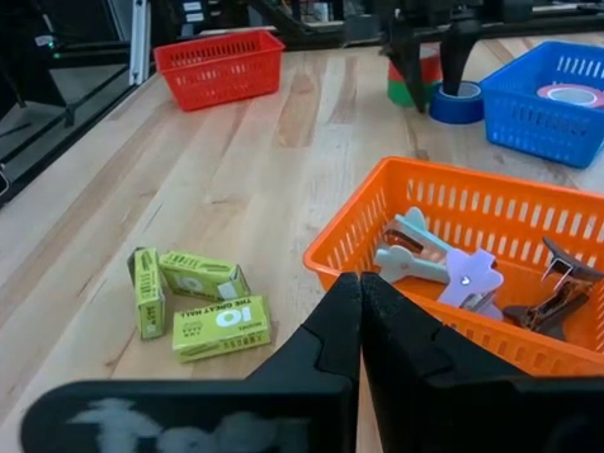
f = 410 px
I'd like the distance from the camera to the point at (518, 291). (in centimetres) 23.9
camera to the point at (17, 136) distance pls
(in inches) 105.9
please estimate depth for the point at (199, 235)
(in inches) 12.8
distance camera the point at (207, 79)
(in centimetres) 50.4
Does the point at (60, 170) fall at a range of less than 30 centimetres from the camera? no
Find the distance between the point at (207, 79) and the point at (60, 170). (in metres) 0.192
